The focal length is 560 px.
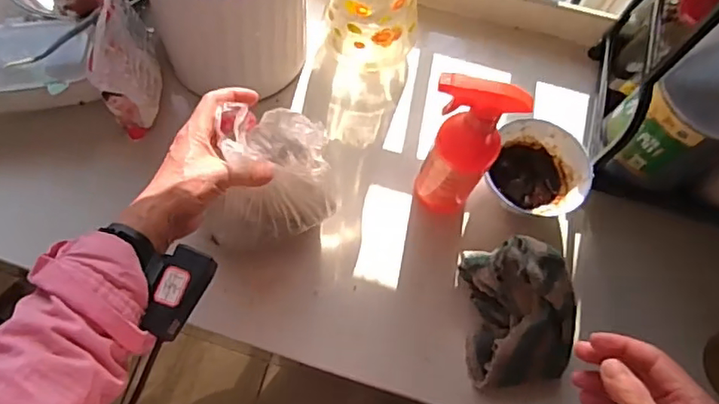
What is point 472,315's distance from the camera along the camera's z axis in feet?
2.224

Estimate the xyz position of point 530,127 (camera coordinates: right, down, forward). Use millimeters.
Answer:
(218, -97, 750)

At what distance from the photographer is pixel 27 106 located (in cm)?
69.3

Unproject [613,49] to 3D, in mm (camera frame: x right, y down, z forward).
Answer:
(342, -208, 802)

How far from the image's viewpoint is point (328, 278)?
0.682 meters

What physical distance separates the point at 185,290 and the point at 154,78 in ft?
1.270

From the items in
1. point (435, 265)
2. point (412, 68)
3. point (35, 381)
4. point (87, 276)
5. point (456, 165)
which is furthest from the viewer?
point (412, 68)

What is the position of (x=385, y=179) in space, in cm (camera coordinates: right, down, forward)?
(3.3, -2.9, 74.4)

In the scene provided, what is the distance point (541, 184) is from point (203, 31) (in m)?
0.451

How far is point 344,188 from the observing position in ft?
2.395

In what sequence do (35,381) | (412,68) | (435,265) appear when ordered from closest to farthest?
(35,381), (435,265), (412,68)

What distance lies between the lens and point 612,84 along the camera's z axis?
2.608 ft

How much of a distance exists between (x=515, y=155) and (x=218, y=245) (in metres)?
0.390

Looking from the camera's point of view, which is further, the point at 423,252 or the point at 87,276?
the point at 423,252

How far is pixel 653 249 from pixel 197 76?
0.850 m

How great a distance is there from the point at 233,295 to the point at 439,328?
244 mm

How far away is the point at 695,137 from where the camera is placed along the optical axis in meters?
0.622

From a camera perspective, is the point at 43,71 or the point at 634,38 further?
the point at 634,38

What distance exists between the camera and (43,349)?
1.097 feet

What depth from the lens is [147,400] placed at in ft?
4.273

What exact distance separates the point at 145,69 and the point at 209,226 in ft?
0.689

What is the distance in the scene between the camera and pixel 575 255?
0.741 meters
